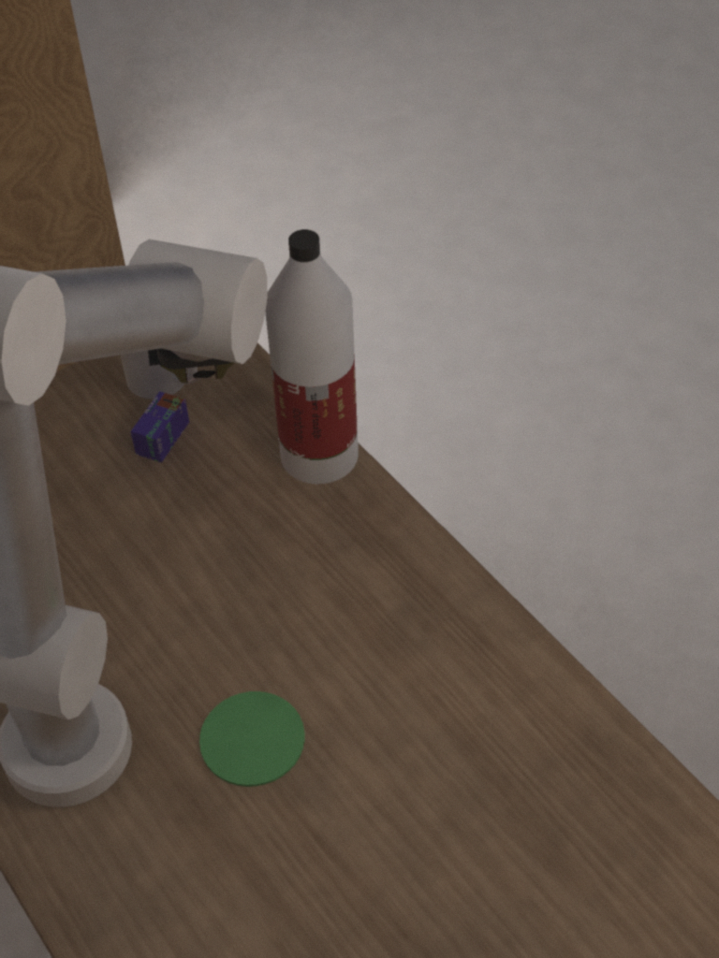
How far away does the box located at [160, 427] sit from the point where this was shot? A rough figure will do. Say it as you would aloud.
one hundred forty-eight centimetres
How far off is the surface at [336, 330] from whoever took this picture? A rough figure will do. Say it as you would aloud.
one hundred thirty centimetres
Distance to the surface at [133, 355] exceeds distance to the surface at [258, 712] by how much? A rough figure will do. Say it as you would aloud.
twenty-three centimetres
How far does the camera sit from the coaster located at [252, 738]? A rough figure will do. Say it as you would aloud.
one hundred twenty-six centimetres
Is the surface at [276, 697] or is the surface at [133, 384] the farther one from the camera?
the surface at [133, 384]
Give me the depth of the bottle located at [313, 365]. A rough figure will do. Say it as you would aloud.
one hundred thirty-three centimetres
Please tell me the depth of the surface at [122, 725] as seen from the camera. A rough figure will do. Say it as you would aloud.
one hundred twenty-four centimetres
